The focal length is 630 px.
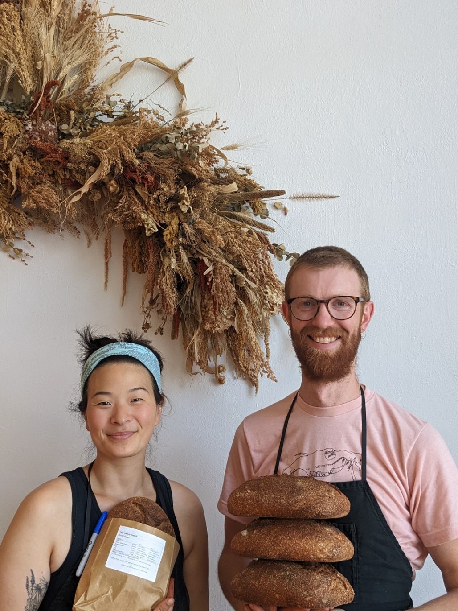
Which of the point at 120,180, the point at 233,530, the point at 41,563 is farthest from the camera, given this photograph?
the point at 120,180

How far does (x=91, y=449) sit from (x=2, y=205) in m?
0.89

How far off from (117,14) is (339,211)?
3.41ft

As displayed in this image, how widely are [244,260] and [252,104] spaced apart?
68 centimetres

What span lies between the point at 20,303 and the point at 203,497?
3.17ft

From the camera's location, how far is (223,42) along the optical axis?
2.40 m

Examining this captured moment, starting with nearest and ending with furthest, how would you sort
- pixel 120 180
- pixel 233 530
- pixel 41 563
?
pixel 41 563 < pixel 233 530 < pixel 120 180

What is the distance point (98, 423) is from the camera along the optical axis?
1.62m

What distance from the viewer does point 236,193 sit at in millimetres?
2183

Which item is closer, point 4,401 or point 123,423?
point 123,423

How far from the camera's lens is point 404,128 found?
229cm

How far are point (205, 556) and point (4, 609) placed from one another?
0.56 meters

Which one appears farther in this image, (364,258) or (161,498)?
(364,258)

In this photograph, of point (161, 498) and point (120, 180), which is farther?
point (120, 180)

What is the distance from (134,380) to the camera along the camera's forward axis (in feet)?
5.48

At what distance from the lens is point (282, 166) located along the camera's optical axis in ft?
7.63

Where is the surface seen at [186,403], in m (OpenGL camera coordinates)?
(-0.15, -0.35, -2.25)

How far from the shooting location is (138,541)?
147 centimetres

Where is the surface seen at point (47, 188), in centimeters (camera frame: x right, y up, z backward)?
(-61, 39, -213)

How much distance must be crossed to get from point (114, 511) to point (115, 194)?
1.10 meters

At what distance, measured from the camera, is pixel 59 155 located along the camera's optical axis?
2138 millimetres

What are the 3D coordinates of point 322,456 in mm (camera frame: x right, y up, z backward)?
(239, -387, -1582)

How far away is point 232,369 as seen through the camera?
225cm
